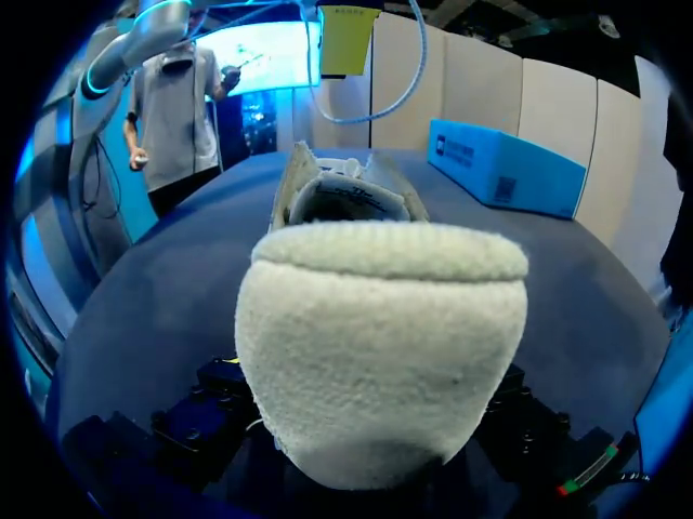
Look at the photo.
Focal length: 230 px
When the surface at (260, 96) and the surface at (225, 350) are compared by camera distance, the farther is the surface at (260, 96).
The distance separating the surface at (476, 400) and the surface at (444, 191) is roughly 425mm.
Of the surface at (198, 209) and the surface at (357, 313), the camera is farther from the surface at (198, 209).
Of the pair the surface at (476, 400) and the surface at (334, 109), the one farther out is the surface at (334, 109).
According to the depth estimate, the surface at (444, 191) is 406mm from the camera.
